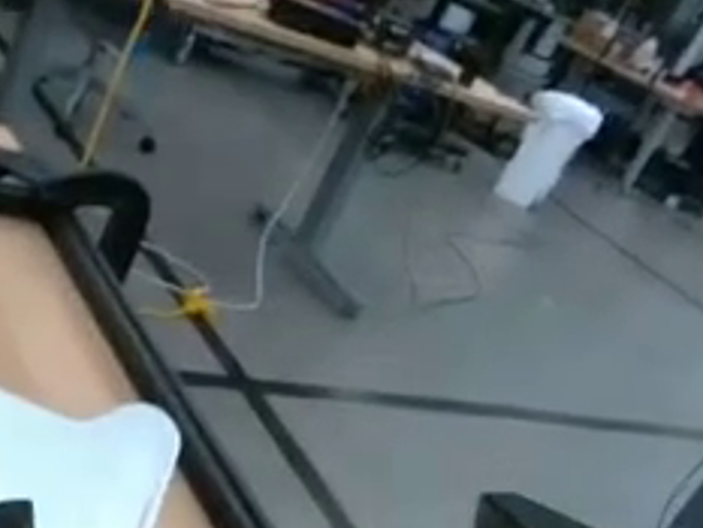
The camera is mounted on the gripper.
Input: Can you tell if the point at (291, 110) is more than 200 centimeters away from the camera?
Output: Yes.
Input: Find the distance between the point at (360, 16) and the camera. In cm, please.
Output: About 292.0 centimeters.
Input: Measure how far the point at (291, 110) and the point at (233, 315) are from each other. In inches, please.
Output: About 103.9 inches.
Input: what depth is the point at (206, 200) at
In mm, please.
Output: About 3586 millimeters.
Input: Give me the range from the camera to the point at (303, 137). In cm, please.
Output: About 492.1 centimeters.
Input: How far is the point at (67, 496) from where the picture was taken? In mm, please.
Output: About 416 millimeters.
